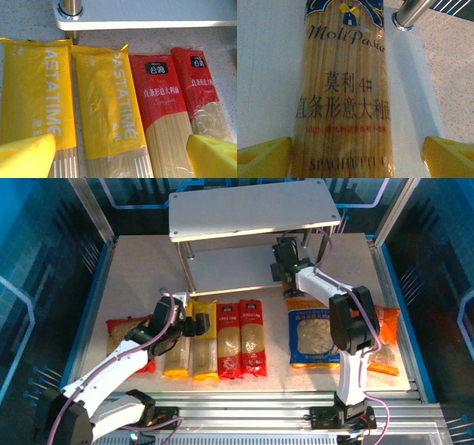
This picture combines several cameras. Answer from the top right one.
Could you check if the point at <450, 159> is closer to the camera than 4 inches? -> Yes
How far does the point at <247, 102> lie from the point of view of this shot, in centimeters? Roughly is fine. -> Somewhere near 11 centimeters.
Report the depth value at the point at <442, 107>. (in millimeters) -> The point at <442, 107> sits about 245 millimeters away.
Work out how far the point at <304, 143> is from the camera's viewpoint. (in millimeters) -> About 82 millimeters from the camera.
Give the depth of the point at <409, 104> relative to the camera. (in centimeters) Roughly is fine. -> The depth is 15 centimeters.
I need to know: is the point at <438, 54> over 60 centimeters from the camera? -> No
